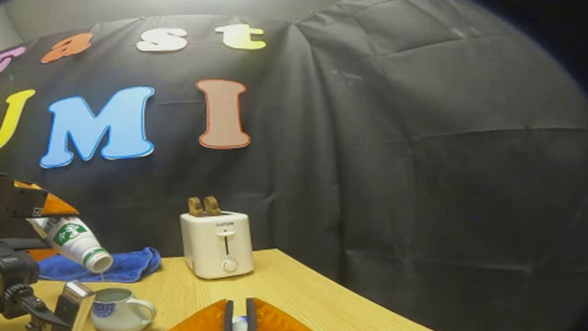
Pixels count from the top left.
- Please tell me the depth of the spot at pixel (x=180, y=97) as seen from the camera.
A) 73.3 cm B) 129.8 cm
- A
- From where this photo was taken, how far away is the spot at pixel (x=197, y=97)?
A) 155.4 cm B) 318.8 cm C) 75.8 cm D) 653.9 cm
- C
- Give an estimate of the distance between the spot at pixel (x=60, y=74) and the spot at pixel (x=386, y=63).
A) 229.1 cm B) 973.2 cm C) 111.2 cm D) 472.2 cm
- C
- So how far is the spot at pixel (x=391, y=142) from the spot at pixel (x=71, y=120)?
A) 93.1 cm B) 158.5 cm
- A
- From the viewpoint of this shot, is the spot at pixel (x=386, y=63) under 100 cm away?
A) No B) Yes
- B
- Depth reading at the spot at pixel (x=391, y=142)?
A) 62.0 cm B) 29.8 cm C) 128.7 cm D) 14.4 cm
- A
